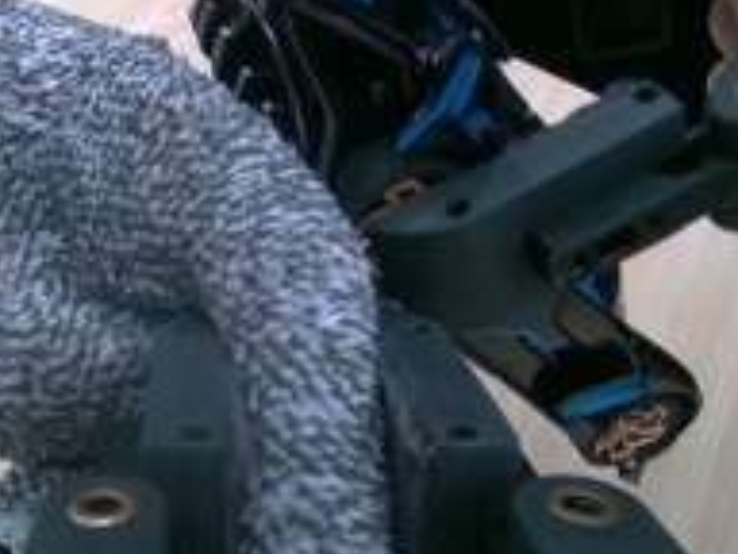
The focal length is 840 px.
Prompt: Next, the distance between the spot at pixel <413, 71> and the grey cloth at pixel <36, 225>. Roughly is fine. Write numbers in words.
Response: five centimetres

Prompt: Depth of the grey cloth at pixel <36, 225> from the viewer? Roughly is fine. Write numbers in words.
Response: ten centimetres

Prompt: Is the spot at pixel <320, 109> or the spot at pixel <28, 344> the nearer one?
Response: the spot at pixel <28, 344>

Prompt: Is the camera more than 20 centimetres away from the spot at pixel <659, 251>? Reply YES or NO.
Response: YES

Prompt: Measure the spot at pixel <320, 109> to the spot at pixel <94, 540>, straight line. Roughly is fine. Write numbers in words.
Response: seven centimetres

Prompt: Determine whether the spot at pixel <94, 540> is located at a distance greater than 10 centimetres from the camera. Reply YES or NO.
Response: NO

